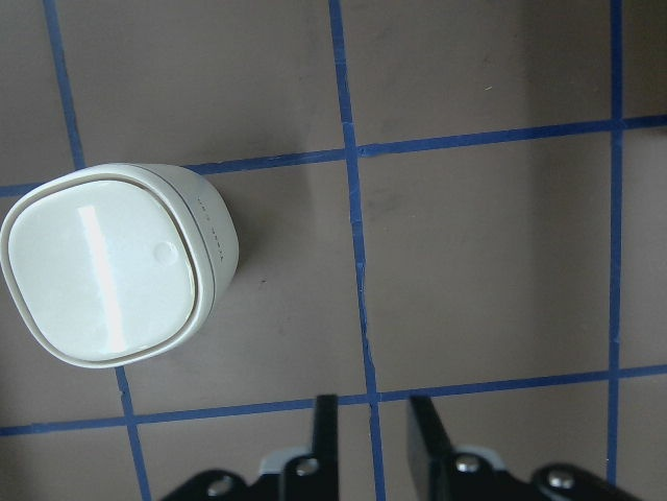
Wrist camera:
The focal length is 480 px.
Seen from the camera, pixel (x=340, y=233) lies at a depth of 0.447 metres.
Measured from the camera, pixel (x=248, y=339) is 0.468 metres away.
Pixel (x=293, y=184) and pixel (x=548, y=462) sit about 0.385 metres from each other.
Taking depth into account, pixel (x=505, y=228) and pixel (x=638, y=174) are 0.127 metres apart.
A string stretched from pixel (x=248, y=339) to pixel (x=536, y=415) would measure 0.298 metres.
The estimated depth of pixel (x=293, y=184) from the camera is 0.437 metres.
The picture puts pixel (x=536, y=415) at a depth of 0.485 metres.
